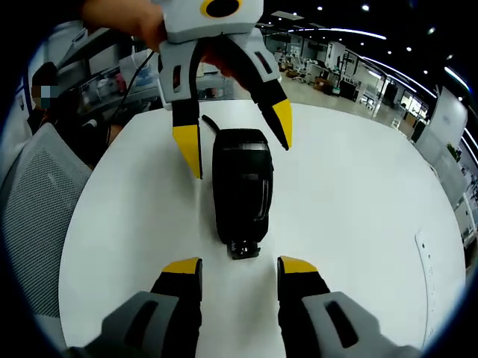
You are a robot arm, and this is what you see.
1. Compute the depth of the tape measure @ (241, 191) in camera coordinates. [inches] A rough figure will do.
Approximately 4 in.
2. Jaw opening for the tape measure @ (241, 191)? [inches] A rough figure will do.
Approximately 2 in.
